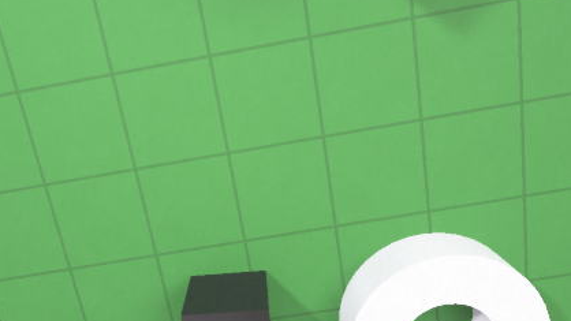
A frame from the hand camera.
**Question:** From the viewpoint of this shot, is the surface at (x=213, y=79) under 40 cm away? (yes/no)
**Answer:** Yes.

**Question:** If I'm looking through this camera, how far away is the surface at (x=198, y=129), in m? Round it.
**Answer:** 0.16 m.

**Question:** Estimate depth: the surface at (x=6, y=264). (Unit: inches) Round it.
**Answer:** 7 in.

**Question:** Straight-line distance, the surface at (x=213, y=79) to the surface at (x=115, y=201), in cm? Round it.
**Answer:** 5 cm.

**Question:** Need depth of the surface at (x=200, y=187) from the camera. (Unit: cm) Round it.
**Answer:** 17 cm.

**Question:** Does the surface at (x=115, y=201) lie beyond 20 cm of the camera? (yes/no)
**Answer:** No.

